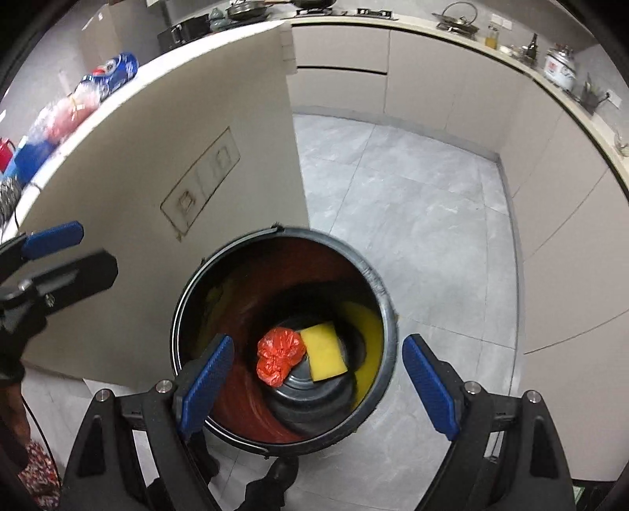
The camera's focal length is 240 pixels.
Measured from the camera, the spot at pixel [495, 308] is 86 cm away.
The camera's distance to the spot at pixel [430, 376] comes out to 8 cm.
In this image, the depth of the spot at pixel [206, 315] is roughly 29 cm.
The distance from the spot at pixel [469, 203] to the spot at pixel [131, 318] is 146 cm.
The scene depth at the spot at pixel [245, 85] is 32 cm.
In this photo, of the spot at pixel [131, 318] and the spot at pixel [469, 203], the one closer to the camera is the spot at pixel [131, 318].
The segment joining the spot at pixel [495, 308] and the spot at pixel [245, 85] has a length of 118 cm.
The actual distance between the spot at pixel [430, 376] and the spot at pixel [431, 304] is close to 93 cm.
